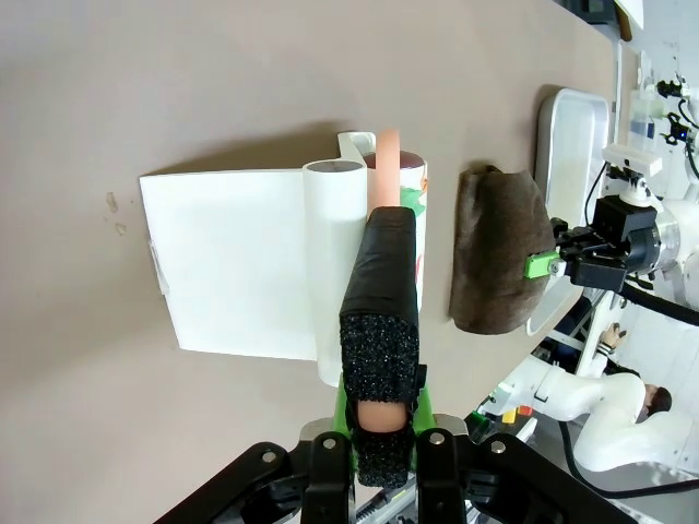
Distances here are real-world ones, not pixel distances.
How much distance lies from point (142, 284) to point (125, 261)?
0.66 inches

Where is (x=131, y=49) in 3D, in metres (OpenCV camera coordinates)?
(-0.104, -0.104, 0.149)

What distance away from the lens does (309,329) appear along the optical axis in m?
0.195

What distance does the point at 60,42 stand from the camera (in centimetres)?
12.3

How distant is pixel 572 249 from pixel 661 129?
1866mm

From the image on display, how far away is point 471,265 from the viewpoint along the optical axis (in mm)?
385

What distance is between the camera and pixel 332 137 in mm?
245

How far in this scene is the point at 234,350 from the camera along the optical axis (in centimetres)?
21.1

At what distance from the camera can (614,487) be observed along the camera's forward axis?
7.884ft

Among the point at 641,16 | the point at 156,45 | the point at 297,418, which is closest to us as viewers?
the point at 156,45

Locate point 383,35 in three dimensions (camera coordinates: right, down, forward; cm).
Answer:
(2.3, -16.2, 24.3)

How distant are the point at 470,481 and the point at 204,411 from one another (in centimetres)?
20.4

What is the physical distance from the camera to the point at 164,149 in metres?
0.178

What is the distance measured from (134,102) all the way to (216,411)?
0.201 metres

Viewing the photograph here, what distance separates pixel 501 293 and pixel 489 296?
0.013 m

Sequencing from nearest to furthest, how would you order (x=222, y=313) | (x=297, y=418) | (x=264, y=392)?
(x=222, y=313), (x=264, y=392), (x=297, y=418)

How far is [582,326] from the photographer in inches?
78.00

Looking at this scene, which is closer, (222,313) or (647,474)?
(222,313)

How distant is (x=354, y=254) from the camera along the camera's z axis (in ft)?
0.537

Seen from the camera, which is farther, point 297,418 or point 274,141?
point 297,418

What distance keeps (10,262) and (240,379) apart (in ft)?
0.546

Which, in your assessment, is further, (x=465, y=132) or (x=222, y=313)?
(x=465, y=132)

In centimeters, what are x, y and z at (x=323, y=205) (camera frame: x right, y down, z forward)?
(-1.0, -2.4, 15.3)
